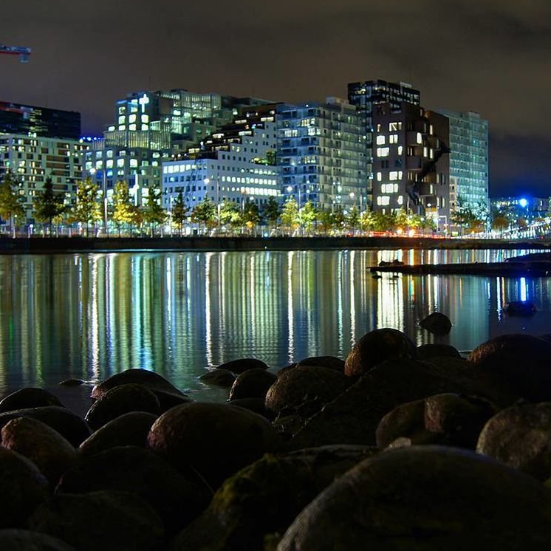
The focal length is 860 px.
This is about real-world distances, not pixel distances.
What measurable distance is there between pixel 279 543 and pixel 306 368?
891 cm

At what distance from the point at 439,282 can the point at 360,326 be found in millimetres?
28291

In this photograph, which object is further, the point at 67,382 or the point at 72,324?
the point at 72,324

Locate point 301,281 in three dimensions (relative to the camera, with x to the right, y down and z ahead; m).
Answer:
(1.91, 0.41, 63.05)

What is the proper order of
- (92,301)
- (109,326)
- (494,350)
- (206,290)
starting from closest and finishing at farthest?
(494,350) < (109,326) < (92,301) < (206,290)

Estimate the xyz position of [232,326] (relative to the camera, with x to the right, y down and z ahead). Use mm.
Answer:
(-1629, 1909, 32609)

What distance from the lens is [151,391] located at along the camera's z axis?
12781mm

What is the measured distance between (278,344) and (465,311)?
14.8 m

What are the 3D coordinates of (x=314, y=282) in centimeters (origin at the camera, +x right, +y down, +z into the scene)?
(276, 50, 6155)

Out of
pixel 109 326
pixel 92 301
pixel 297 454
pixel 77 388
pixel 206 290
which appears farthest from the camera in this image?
pixel 206 290

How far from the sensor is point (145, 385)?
15.4 meters

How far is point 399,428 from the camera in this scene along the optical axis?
26.3 ft

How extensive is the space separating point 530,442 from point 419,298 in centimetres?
4132

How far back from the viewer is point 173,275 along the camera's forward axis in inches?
2743

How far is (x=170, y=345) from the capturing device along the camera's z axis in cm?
2689

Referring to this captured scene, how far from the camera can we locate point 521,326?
33065 mm

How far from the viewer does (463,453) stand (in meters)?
4.26

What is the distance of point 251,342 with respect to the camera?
2784 cm

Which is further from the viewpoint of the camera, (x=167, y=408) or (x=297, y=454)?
(x=167, y=408)

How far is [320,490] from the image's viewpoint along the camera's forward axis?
5.59m

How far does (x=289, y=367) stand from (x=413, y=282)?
4738cm

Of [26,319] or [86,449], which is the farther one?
[26,319]

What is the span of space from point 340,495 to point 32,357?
21384 millimetres
